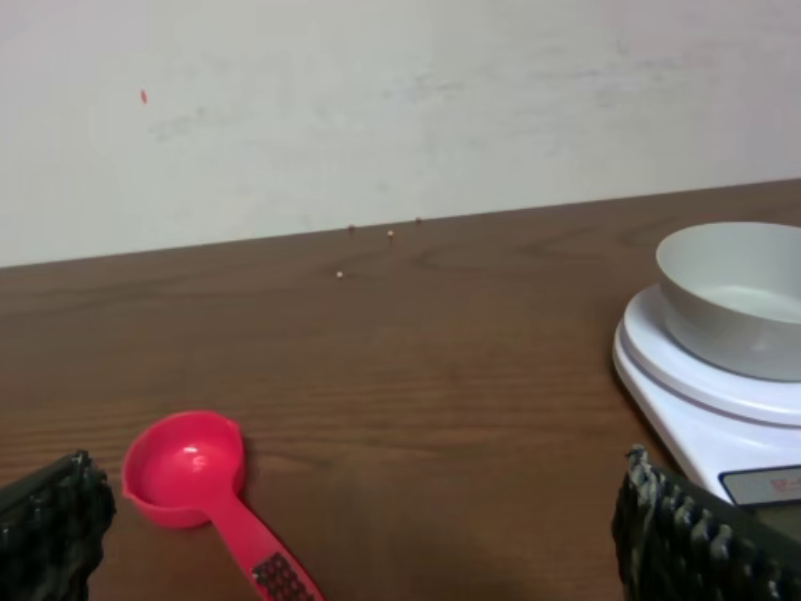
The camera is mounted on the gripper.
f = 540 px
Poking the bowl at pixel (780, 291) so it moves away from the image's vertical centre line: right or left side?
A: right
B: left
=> B
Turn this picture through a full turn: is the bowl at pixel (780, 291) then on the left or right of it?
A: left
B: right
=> B
